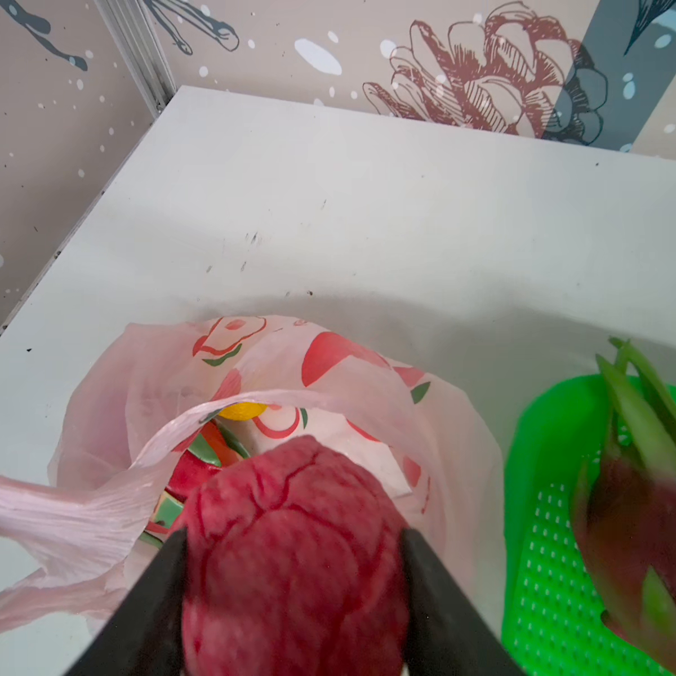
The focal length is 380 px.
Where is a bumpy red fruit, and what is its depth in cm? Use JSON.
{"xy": [295, 583], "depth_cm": 7.8}
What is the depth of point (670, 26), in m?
0.33
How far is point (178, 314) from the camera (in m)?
0.41
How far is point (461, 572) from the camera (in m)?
0.18
